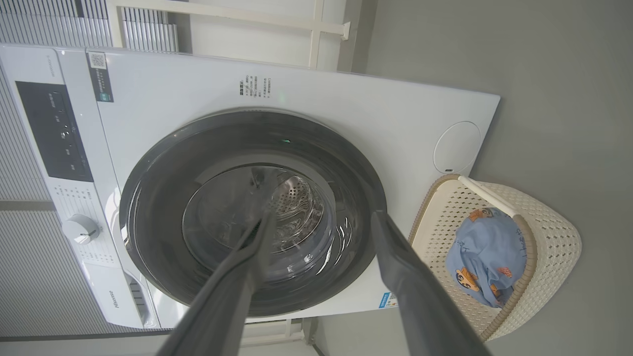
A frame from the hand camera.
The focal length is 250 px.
Of the point at <265, 308> and the point at <243, 46>, the one sitting further away is the point at <243, 46>.
Of the point at <114, 138> and the point at <71, 66>, the one sitting further away is the point at <114, 138>.
Of the point at <262, 105> and the point at <219, 217>, the one sitting further away is the point at <219, 217>.
